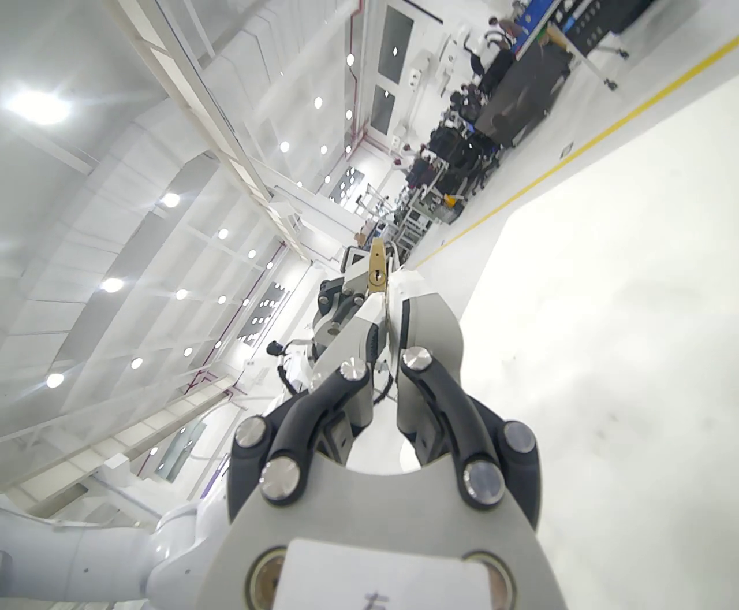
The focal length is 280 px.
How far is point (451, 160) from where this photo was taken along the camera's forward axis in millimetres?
3887

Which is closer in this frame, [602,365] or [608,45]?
[602,365]

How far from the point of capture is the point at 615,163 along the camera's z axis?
0.378 meters

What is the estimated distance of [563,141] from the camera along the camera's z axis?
223.2 cm

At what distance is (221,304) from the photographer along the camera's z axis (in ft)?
18.751

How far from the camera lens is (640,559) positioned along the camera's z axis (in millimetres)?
147

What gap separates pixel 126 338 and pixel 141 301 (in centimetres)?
61.8

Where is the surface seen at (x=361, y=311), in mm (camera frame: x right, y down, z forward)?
(-5, 9, 113)

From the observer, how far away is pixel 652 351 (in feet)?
0.699

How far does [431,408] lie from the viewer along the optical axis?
0.078 m

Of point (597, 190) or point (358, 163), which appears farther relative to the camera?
point (358, 163)

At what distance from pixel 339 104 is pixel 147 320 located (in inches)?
203.25

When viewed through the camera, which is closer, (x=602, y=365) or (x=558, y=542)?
(x=558, y=542)

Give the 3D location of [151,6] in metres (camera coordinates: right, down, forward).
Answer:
(-1.610, -2.012, 1.696)

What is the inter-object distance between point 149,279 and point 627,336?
15.916 ft

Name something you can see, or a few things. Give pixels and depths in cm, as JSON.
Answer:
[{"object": "keyhole", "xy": [377, 278], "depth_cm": 19.4}]

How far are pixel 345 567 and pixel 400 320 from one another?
0.069 m

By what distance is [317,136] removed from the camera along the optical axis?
5564 mm
